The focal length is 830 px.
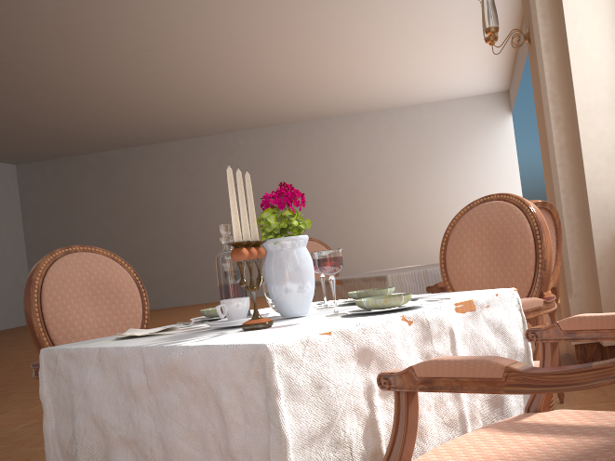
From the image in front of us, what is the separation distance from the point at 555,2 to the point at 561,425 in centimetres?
355

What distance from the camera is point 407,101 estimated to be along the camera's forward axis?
60.8 feet

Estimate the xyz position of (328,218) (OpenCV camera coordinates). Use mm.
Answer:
(510, -274, 19460)

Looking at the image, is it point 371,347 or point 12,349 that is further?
point 12,349

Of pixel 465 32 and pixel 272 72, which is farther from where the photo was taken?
pixel 272 72

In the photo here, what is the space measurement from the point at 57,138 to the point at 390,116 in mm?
7411

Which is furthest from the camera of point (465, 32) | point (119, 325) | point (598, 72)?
point (465, 32)

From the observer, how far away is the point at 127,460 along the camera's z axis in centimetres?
165

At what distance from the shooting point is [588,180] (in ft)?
14.2

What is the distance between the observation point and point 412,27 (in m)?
12.2

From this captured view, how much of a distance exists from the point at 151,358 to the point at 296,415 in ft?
1.15

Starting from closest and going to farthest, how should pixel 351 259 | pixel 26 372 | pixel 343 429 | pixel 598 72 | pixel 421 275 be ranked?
pixel 343 429 < pixel 421 275 < pixel 598 72 < pixel 26 372 < pixel 351 259

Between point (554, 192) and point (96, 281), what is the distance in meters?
2.90

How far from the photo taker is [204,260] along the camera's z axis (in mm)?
20084

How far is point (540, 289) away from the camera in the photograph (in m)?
2.38

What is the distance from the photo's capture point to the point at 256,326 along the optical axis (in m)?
1.62

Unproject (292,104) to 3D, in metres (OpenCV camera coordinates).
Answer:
(-0.30, -2.63, 17.28)

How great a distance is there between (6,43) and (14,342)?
17.8ft

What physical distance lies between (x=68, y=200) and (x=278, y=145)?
5.49 m

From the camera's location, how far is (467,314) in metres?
1.72

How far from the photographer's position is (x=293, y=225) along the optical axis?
1.80 metres

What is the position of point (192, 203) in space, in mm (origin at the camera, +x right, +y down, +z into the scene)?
(-2778, -662, 20158)
